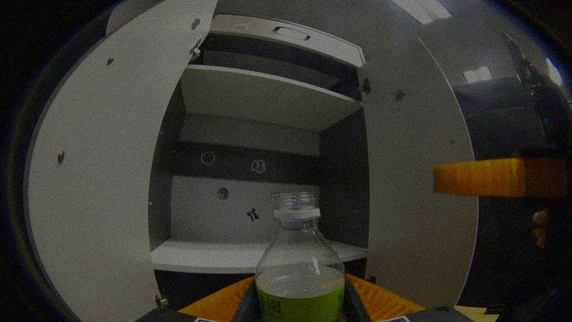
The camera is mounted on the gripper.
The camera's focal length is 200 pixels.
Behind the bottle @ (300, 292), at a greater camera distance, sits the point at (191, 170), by 47 centimetres.
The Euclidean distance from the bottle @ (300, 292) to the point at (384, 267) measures 37 centimetres.
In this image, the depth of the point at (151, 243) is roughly 29 centimetres.
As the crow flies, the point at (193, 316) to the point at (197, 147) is 58 centimetres.
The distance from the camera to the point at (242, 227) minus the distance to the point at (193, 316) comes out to 50 centimetres.
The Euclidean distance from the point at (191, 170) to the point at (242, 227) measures 26 centimetres.
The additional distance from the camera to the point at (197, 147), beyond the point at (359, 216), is 11 centimetres.
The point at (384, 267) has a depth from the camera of 33 centimetres.
